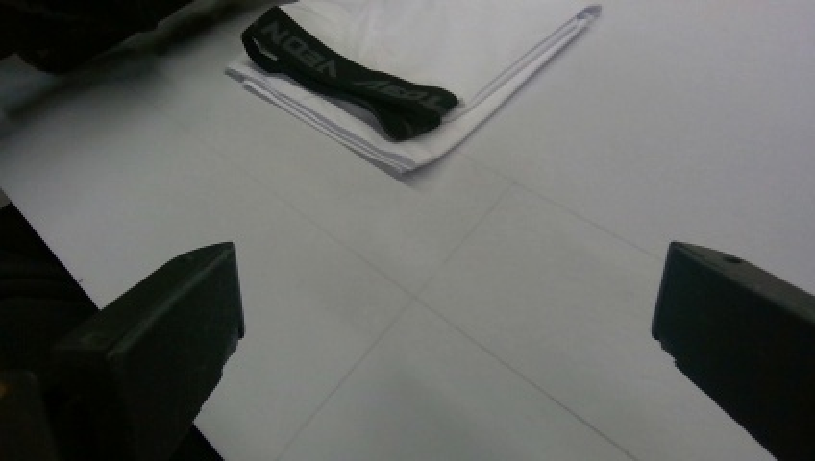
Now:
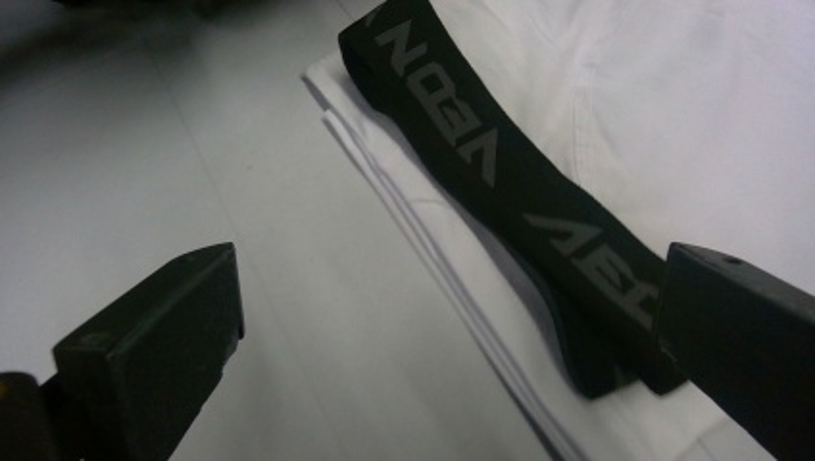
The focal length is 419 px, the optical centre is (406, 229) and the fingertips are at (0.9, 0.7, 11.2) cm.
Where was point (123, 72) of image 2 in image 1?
[112, 94]
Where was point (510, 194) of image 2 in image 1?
[344, 78]
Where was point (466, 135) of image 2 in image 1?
[318, 63]
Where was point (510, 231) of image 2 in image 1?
[347, 90]
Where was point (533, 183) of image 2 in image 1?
[355, 72]
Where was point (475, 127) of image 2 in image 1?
[322, 60]
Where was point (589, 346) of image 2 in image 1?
[392, 119]
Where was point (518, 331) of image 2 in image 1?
[363, 130]
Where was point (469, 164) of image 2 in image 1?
[322, 73]
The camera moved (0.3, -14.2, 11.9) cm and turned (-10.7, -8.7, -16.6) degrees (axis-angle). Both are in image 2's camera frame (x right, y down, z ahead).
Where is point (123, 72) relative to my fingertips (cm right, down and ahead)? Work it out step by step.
In image 1: (112, 94)
Lens distortion: small
Corrected for the turn = (112, 94) rotated by (10.7, 8.7, 16.6) degrees = (236, -55)
Shift in y = -55 - 72 = -127 px
Pixels from centre = -55 - 229 = -284 px
Depth = (focal length × move down - pixels from centre × move ahead) / shift = (419 × (-14.2) - (-284) × 11.9) / (-127) = (-5949.8 - (-3379.6)) / (-127) = -2570.2 / (-127) = 20.2 cm
Right of the camera ≈ -13.8 cm
Down from the camera ≈ -7.7 cm
Offset = (right, down, depth) - fingertips = (-13.8, -7.7, 20.2) - (0.9, 0.7, 11.2) = (-14.7, -8.4, 9.0) cm
Would closing now pinch that exact spot? no
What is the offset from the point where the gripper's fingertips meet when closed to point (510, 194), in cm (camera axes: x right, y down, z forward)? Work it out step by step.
In image 1: (344, 78)
Lens distortion: small
Corrected for the turn = (344, 78) rotated by (10.7, 8.7, 16.6) degrees = (466, -20)
Shift in y = -20 - 194 = -214 px
Pixels from centre = -20 - 229 = -249 px
Depth = (focal length × move down - pixels from centre × move ahead) / shift = (419 × (-14.2) - (-249) × 11.9) / (-214) = (-5949.8 - (-2963.1)) / (-214) = -2986.7 / (-214) = 14.0 cm
Right of the camera = (x - centre x) × depth / focal length = (510 - 406) × 14.0 / 419 = 3.5 cm
Down from the camera = (y - centre y) × depth / focal length = (194 - 229) × 14.0 / 419 = -1.2 cm
Offset = (right, down, depth) - fingertips = (3.5, -1.2, 14.0) - (0.9, 0.7, 11.2) = (2.6, -1.9, 2.8) cm
Would closing now pinch that exact spot? no
